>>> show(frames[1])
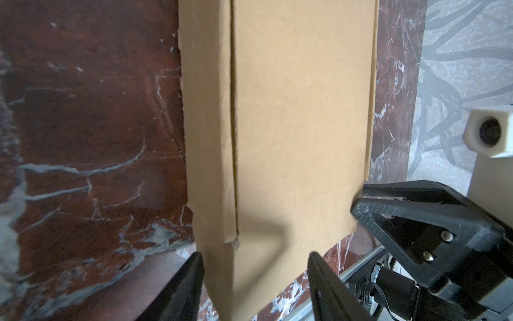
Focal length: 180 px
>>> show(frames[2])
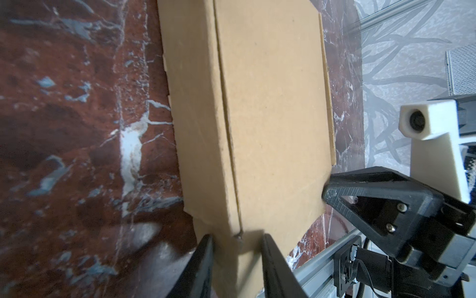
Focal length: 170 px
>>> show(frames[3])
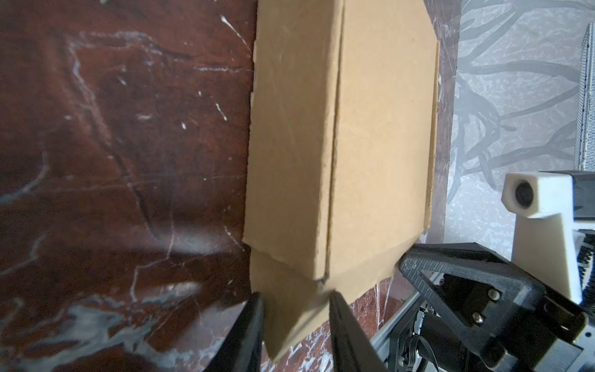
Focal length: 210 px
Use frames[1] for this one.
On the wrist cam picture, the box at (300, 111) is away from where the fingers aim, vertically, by 0.07 m up.
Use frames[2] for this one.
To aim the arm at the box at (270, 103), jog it 0.02 m to the right and 0.06 m up.
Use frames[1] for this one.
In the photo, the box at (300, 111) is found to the right of the gripper.
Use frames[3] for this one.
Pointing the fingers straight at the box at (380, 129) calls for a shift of 0.04 m to the right and 0.06 m up.
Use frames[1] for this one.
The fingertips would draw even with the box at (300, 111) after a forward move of 0.04 m.
